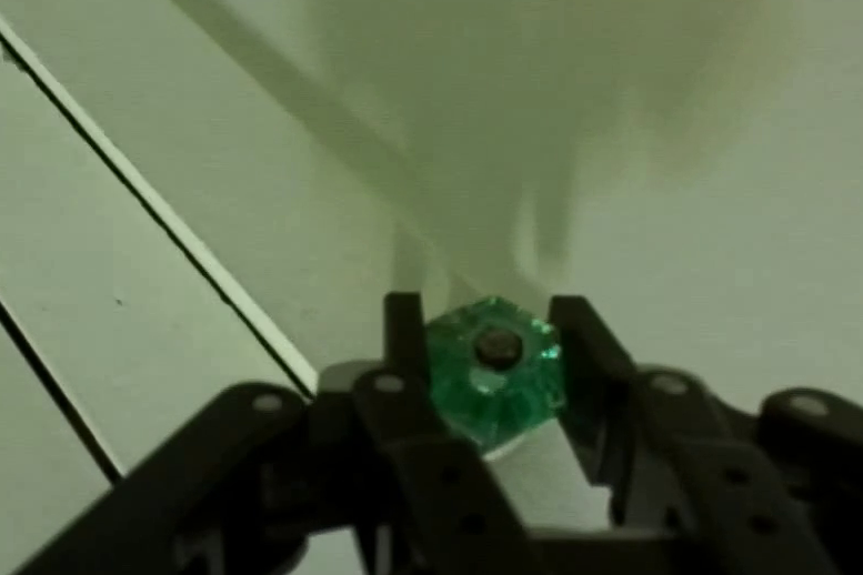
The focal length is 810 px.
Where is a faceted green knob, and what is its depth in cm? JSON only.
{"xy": [492, 387], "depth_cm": 15.0}
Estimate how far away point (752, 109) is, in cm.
23.9
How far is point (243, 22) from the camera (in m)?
0.271
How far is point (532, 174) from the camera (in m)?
0.232
